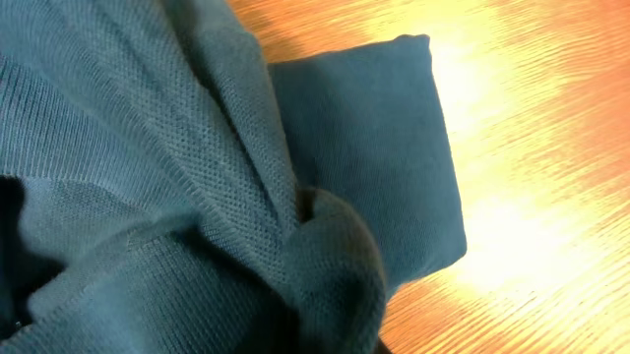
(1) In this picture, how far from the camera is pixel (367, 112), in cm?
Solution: 18.8
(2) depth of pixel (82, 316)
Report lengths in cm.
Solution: 10.1
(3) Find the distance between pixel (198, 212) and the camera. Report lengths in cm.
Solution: 11.4
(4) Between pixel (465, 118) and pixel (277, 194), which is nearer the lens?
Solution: pixel (277, 194)
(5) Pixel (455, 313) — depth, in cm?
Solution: 23.6
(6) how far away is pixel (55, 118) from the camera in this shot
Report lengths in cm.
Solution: 14.0
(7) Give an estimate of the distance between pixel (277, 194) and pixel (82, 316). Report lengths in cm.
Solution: 7.4
